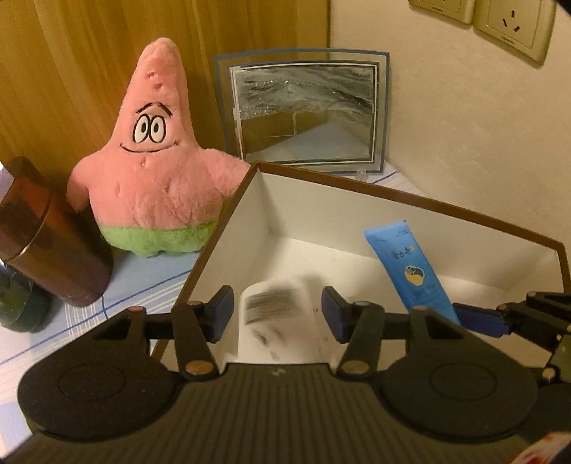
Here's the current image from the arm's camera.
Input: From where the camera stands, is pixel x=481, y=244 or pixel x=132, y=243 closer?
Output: pixel x=481, y=244
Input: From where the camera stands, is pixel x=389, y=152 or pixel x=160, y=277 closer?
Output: pixel x=160, y=277
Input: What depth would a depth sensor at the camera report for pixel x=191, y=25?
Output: 9.1 in
